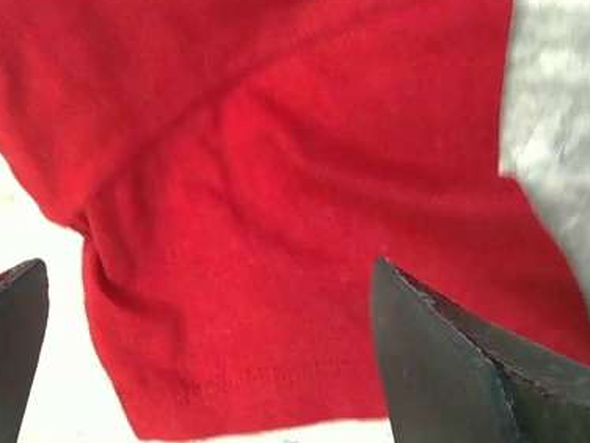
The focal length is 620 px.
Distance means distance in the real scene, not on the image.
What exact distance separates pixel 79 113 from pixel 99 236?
0.055 m

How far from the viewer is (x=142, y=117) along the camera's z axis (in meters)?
0.233

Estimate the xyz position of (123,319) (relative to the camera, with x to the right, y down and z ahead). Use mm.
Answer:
(-76, 43, 266)

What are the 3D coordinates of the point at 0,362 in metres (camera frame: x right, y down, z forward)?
(-0.057, 0.027, 0.114)

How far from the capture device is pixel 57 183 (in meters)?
0.235

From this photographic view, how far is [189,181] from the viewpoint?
10.05 inches

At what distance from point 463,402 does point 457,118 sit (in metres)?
0.160

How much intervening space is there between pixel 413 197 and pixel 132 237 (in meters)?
0.116

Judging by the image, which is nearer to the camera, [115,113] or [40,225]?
[115,113]

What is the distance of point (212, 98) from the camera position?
247 mm

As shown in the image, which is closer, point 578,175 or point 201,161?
point 578,175

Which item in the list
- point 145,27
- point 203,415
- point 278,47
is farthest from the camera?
point 203,415

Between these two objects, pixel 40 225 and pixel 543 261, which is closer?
pixel 543 261

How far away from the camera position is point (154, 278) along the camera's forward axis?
262mm

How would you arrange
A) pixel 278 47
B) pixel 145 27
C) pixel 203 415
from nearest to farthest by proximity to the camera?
1. pixel 145 27
2. pixel 278 47
3. pixel 203 415

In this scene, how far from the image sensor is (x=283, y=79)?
0.801 feet

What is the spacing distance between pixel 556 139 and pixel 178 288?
0.157 meters

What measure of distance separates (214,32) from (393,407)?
0.157 m

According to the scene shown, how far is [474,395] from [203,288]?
7.15 inches

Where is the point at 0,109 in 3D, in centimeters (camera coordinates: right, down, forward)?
(-10.8, -4.1, 21.4)

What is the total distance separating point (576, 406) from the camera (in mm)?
68

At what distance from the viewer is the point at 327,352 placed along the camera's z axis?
9.90 inches

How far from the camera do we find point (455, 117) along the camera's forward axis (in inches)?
9.23
